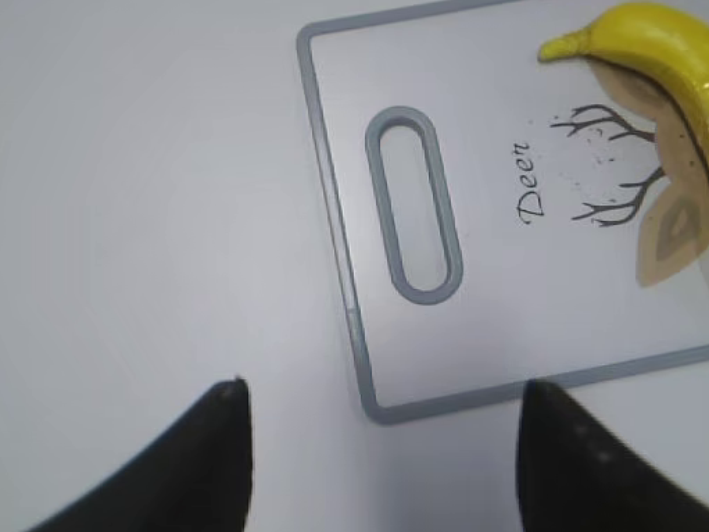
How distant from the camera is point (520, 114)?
37.7 cm

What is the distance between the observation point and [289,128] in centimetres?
38.6

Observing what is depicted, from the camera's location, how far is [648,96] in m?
0.38

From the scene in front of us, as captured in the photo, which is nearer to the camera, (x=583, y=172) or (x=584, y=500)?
(x=584, y=500)

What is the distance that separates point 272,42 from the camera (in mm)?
391

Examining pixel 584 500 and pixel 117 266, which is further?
pixel 117 266

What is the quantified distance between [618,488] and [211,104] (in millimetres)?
347

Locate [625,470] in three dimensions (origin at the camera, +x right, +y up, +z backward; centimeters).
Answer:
(3.5, -2.6, -8.7)

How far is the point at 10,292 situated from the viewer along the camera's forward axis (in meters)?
0.38

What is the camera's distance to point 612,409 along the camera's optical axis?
1.196 feet

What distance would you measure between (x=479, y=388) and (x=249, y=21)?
244 mm

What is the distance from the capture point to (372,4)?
391 mm

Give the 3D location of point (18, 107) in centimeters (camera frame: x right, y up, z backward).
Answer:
(-19.0, 9.0, -39.3)

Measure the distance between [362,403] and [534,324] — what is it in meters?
0.10

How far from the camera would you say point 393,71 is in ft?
1.26

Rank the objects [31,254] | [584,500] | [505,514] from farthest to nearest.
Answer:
1. [31,254]
2. [505,514]
3. [584,500]

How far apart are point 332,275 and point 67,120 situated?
17.5 cm

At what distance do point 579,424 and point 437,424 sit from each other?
27.4 cm

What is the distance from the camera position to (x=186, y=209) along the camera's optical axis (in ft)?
1.26

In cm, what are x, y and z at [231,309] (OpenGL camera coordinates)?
(-6.8, -2.4, -37.6)

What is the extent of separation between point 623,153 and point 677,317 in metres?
0.09

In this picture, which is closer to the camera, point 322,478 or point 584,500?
point 584,500

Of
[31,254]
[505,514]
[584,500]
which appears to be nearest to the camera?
[584,500]
